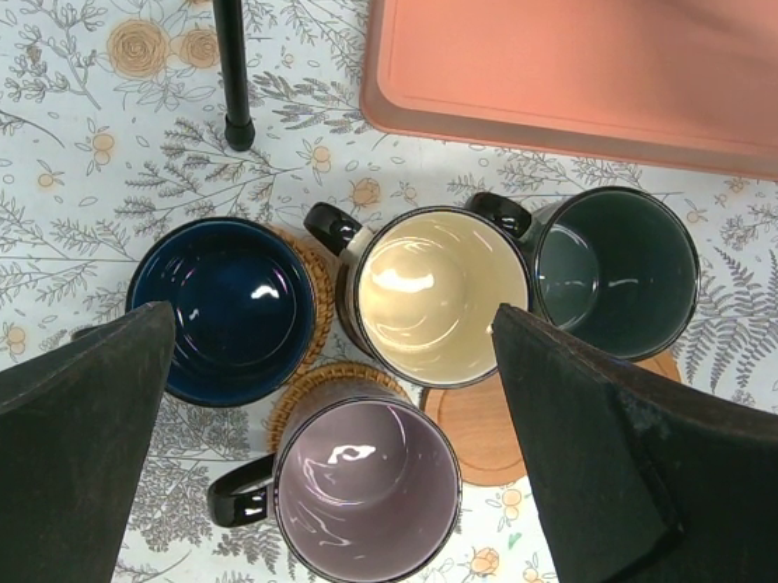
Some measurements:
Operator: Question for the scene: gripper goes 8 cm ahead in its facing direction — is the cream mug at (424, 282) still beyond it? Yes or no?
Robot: Yes.
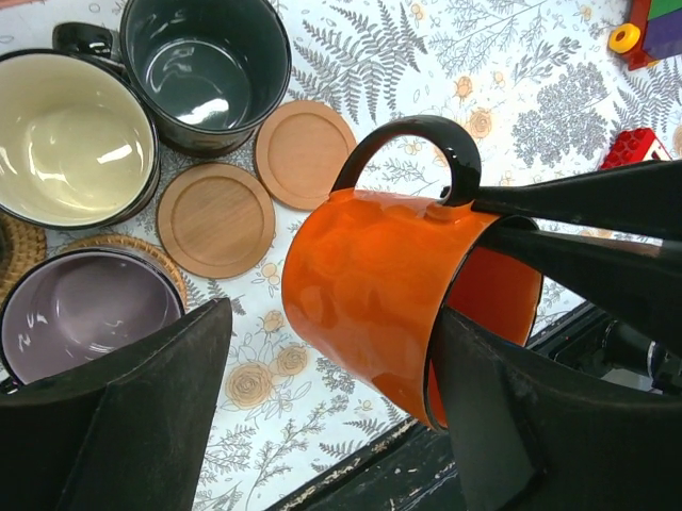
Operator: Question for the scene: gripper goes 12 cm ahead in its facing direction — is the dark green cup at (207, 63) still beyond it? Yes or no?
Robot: Yes.
